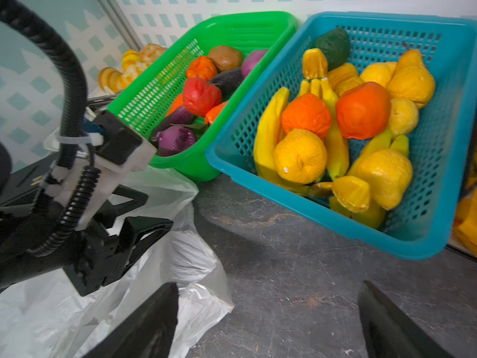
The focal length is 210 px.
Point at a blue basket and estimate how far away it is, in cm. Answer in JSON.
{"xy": [458, 42], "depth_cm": 30.1}
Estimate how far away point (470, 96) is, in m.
0.230
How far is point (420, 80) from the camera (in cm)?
30.6
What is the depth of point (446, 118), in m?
0.246
